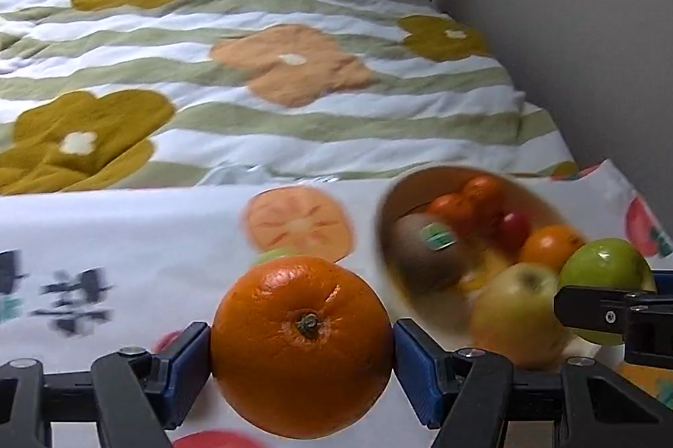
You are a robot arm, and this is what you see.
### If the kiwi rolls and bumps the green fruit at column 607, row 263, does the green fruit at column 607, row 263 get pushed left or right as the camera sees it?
right

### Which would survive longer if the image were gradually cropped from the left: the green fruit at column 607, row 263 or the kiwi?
the green fruit

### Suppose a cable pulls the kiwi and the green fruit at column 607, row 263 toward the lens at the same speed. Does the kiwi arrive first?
no

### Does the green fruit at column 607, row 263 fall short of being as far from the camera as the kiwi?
yes

